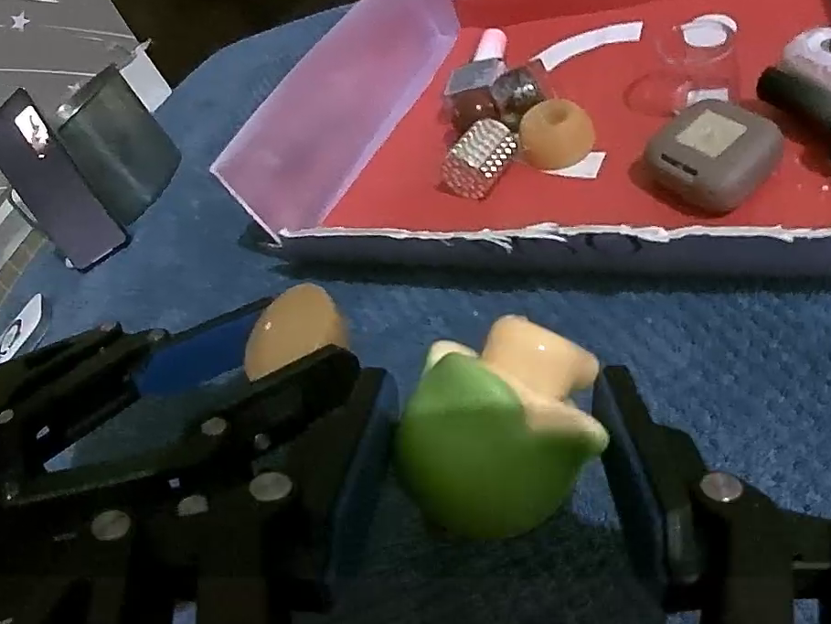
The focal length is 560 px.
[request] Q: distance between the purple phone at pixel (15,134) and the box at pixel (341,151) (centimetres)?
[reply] 28 centimetres
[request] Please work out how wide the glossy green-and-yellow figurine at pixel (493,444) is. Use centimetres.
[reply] 3 centimetres
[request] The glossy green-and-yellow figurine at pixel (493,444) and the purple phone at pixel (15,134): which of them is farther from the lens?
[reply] The purple phone
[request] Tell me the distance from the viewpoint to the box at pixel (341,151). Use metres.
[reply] 0.31 metres
